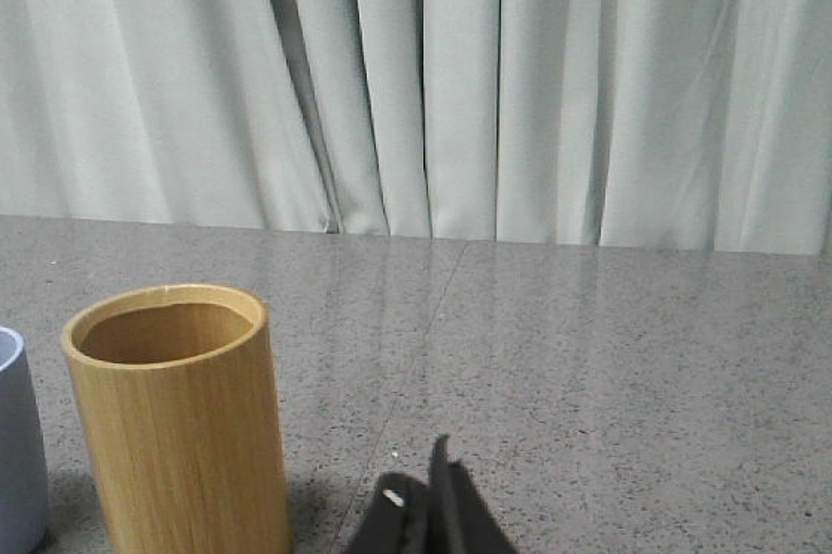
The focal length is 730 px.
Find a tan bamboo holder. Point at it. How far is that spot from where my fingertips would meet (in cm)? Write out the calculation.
Where the fingertips would meet: at (430, 526), depth ≈ 11.7 cm
Tan bamboo holder: at (142, 380), depth ≈ 27.7 cm
Ahead = object depth - fingertip depth = 27.7 - 11.7 = 16.0 cm
Right of the fingertips ≈ -10.4 cm
Down from the fingertips ≈ -1.1 cm
Distance = sqrt(ahead^2 + right^2 + down^2) = sqrt(16.0^2 + (-10.4)^2 + (-1.1)^2) = 19.1 cm
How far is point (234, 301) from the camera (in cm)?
33.4
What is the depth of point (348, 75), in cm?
75.0
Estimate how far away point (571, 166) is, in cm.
75.8
